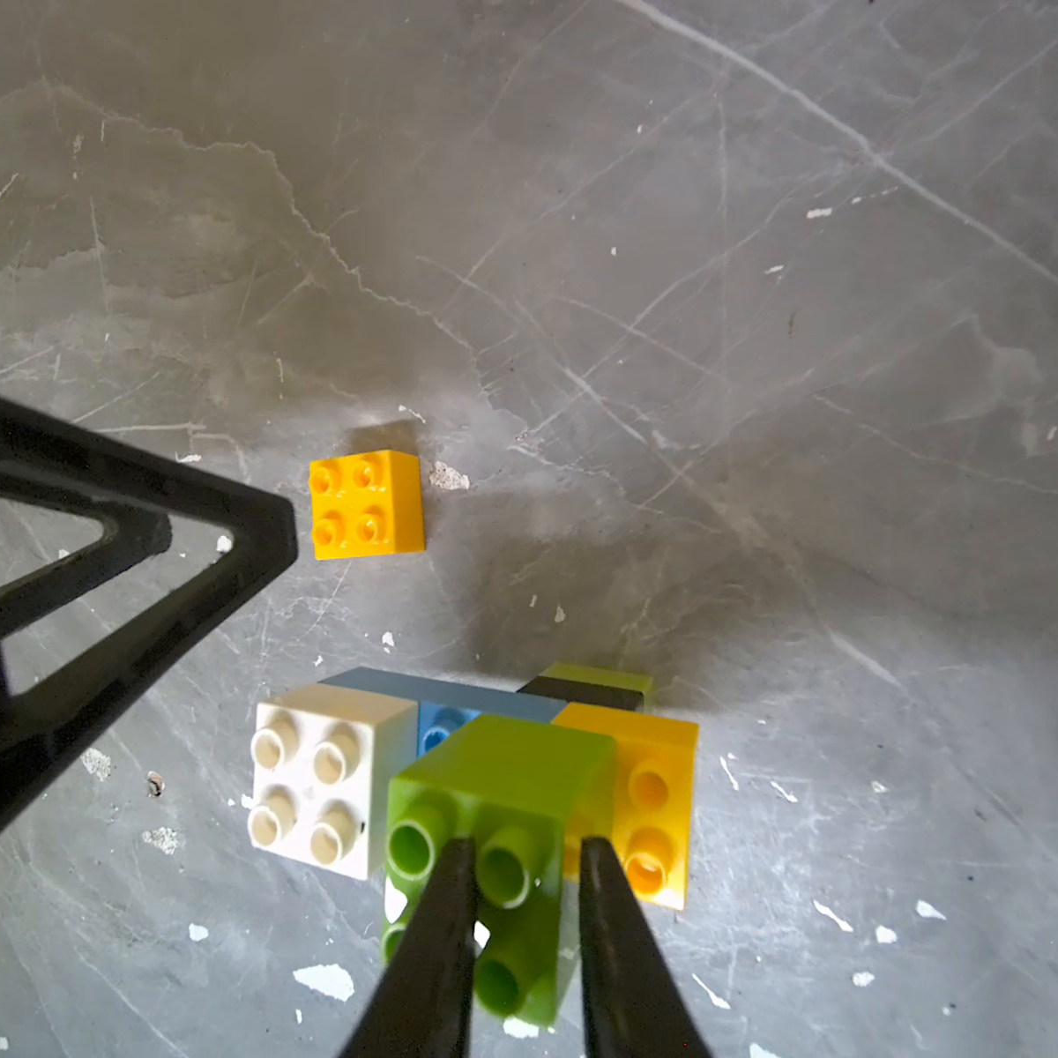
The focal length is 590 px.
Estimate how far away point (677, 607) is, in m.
0.166
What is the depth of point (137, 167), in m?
0.225
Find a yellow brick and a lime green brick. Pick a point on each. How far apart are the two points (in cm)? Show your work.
Yellow brick: pixel (367, 490), depth ≈ 17.9 cm
Lime green brick: pixel (584, 674), depth ≈ 16.7 cm
Gap in the image plane ≈ 8.1 cm
Depth gap = 17.9 − 16.7 = 1.2 cm
Distance = √(gap in the image plane² + depth gap²) = √(8.1² + 1.2²) = 8.2 cm
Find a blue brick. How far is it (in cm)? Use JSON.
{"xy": [449, 703], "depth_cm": 13.1}
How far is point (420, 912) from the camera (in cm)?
7.5
